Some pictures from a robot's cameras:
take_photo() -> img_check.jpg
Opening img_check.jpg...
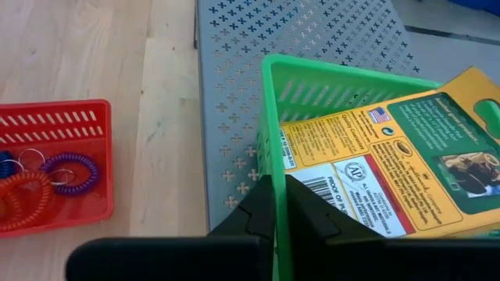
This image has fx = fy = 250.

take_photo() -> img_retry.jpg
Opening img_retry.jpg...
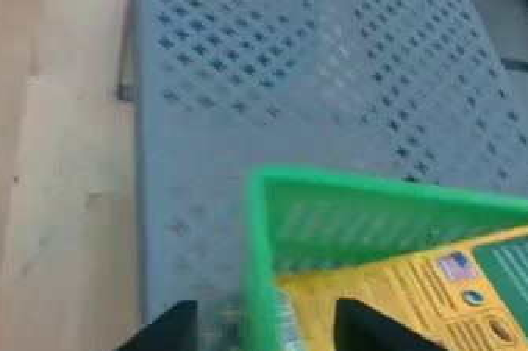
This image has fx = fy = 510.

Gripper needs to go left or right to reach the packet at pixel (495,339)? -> Going by the photo, right.
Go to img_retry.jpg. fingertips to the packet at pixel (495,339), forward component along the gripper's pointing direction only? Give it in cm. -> It's 2.0 centimeters.
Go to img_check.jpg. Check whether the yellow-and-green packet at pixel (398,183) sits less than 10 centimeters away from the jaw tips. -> Yes.
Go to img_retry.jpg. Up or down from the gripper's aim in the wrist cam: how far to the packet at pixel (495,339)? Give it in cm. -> 1.8 centimeters down relative to the gripper axis.
